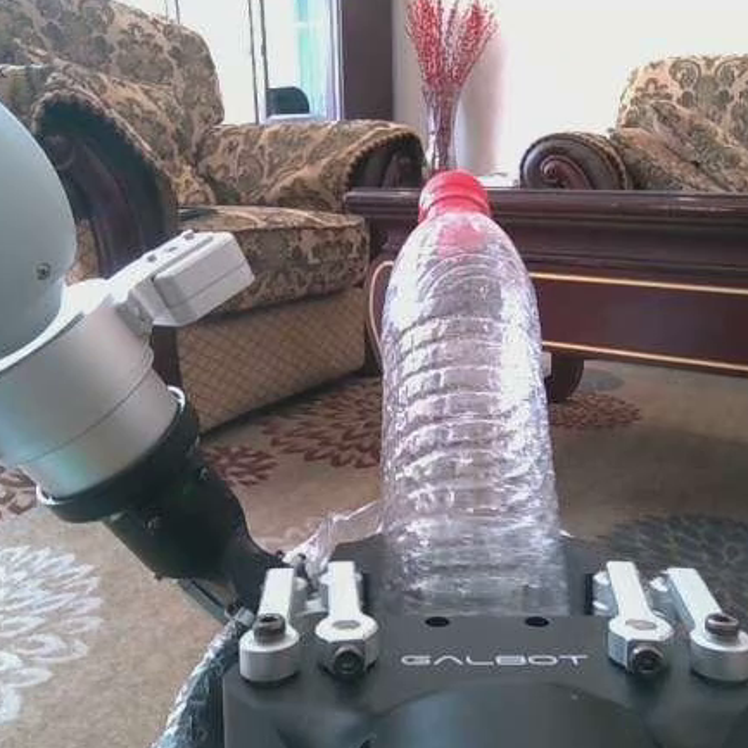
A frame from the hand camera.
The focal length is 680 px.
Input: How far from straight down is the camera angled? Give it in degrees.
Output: around 74 deg
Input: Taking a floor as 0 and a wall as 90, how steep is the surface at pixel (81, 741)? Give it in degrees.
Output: around 0 deg
